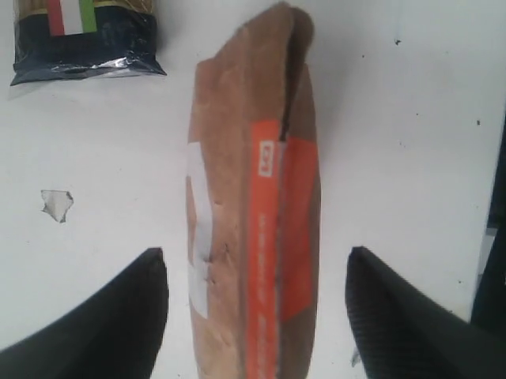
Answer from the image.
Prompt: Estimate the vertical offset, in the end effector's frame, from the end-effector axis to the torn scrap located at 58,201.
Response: 4 cm down

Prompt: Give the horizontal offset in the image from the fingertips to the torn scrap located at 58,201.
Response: 13 cm to the left

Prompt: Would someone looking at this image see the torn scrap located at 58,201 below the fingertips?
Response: no

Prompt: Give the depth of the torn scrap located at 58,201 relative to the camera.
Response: 27 cm

